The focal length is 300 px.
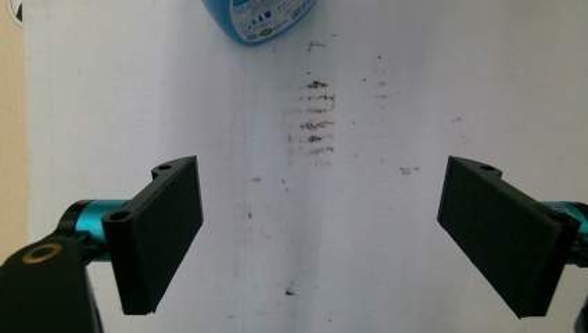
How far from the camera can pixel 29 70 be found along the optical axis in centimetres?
27.5

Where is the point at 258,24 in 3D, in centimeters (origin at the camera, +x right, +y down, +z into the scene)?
(-2.6, -10.4, 21.9)

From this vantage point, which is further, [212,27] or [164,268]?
[212,27]

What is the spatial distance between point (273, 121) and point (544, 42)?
22.6 cm

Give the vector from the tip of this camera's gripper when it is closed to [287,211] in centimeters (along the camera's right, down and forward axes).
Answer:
(-1.5, 3.1, 14.7)

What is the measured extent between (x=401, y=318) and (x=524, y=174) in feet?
0.519

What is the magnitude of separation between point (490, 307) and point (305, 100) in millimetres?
234

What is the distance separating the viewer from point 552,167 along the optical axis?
0.795 ft

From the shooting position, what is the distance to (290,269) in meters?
0.263

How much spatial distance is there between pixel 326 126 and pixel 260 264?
0.436ft

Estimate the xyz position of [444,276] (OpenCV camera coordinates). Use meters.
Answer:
(0.127, 0.093, 0.253)

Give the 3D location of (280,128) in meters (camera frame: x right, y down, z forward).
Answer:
(-0.011, -0.033, 0.257)

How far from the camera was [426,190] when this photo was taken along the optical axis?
25.0 centimetres

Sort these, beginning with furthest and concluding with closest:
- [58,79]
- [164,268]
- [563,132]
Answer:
[58,79] > [563,132] > [164,268]

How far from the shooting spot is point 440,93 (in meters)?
0.246

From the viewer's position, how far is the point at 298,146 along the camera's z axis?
0.843 ft

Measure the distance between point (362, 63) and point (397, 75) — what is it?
0.030m

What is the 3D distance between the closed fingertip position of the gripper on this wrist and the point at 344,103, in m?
0.155

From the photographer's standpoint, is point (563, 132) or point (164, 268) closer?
point (164, 268)

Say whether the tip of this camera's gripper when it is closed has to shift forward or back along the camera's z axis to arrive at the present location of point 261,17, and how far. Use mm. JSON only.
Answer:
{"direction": "forward", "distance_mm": 96}

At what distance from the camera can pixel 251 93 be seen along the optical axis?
0.258 metres

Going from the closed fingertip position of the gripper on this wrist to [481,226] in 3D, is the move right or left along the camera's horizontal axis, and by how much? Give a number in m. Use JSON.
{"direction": "right", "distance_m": 0.044}

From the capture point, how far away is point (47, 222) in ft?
0.912

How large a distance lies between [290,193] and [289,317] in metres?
0.110

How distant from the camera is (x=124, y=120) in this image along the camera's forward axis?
0.269m

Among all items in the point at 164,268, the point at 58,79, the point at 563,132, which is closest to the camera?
the point at 164,268
